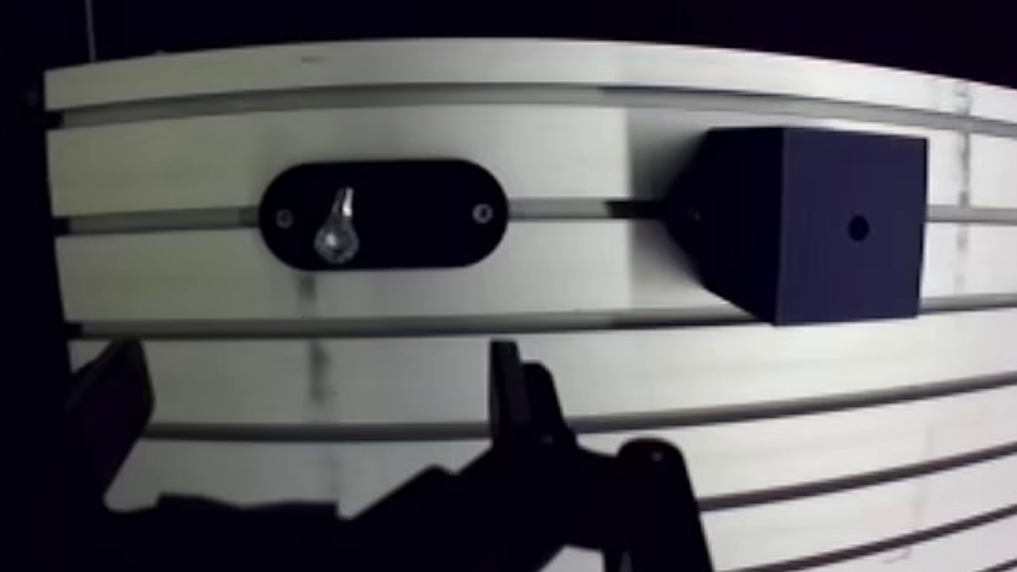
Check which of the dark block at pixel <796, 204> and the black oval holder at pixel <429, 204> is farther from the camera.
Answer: I'd go with the black oval holder.
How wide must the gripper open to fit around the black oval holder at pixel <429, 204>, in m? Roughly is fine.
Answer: Probably around 0.04 m.
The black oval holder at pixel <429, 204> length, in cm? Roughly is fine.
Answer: My estimate is 10 cm.
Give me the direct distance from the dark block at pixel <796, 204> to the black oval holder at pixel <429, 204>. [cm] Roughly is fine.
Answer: Close to 15 cm.
